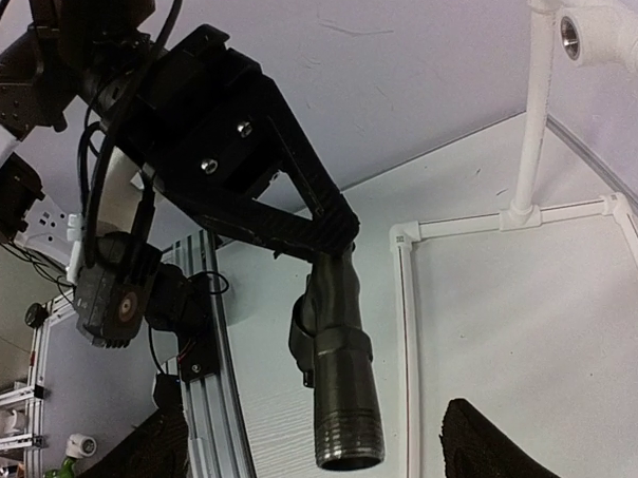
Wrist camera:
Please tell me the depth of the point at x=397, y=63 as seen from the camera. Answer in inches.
21.4

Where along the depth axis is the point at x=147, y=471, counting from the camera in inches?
2.3

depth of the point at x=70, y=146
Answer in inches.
19.2

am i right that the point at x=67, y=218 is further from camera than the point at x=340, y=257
Yes

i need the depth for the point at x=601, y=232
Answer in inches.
18.0

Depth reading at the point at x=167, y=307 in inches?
19.2

